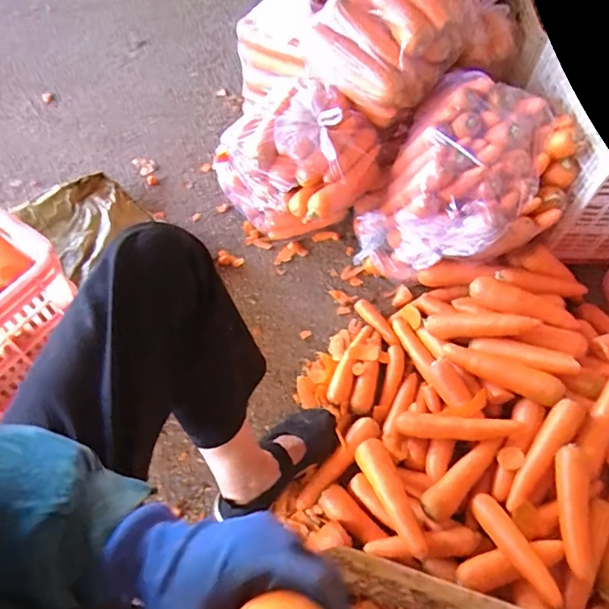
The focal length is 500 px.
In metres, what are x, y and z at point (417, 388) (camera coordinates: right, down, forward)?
(0.209, 0.154, 0.920)

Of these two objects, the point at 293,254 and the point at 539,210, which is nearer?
the point at 539,210

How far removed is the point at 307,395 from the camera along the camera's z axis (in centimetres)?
90.3

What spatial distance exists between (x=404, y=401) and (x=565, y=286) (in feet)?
1.355

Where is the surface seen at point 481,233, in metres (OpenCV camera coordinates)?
(0.313, -0.126, 0.881)

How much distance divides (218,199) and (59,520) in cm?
98.9

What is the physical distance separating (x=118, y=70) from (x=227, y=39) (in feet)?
1.312

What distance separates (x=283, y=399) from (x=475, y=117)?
0.623 meters

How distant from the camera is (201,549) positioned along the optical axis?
291mm

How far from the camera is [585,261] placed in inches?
42.45

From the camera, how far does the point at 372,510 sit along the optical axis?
777 millimetres

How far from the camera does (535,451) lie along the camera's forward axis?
30.65 inches

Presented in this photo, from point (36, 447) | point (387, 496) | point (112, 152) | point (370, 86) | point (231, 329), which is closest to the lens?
point (36, 447)

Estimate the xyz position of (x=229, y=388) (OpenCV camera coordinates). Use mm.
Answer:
(-99, 110, 653)

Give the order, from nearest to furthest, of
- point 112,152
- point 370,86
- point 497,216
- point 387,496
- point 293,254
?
point 387,496
point 497,216
point 370,86
point 293,254
point 112,152

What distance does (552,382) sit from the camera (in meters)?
0.811

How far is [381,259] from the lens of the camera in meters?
1.062

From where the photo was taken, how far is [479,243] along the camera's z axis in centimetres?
88.8

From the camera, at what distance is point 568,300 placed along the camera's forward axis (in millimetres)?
1010

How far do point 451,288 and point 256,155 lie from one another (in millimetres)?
471

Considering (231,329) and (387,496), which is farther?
(387,496)

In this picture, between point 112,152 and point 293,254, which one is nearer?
point 293,254

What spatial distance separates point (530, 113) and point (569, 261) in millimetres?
346
